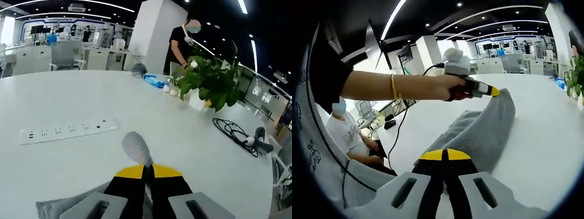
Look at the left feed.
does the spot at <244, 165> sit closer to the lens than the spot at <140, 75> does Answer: Yes
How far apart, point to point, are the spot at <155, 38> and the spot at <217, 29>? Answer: 95.3 inches
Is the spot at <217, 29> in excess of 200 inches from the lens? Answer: No
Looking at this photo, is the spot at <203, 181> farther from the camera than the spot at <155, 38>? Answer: No
